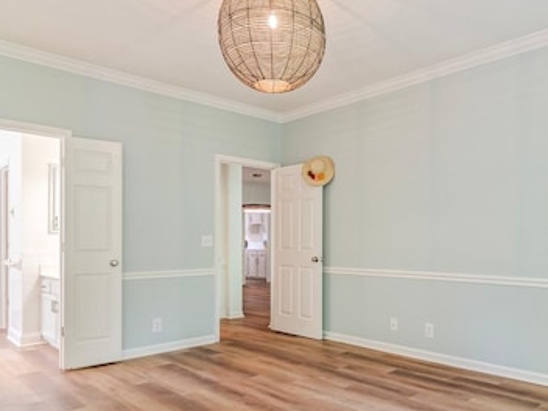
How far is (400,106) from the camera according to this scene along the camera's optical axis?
175 inches

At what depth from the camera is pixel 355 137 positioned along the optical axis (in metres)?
4.91

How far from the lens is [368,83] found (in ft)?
15.2

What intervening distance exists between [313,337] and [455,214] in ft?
7.27

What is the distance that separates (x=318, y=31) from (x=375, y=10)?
107 centimetres

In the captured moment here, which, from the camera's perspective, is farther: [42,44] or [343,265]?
[343,265]

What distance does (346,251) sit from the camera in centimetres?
498

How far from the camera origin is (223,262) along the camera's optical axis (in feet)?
22.4

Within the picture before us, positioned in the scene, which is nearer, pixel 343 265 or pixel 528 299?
pixel 528 299

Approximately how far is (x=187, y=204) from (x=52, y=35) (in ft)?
6.28

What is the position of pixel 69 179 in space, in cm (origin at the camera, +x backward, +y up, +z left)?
(-431, 21, 176)

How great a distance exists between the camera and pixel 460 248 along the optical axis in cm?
387

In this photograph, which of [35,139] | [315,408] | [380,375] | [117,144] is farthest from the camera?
[35,139]

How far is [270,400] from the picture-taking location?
10.5ft

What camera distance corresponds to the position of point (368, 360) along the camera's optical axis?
163 inches

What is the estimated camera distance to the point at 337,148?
5120 mm

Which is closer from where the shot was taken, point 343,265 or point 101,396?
point 101,396

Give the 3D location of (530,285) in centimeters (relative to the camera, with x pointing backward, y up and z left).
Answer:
(-336, -64, -204)

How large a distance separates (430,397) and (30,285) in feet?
14.6

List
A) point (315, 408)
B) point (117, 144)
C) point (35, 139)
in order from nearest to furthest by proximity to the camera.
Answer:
point (315, 408), point (117, 144), point (35, 139)

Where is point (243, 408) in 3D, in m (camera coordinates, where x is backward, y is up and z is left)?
(-3.07, -1.39, 0.20)

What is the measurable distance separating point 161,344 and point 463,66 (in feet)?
12.9

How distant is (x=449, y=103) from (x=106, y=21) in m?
2.84
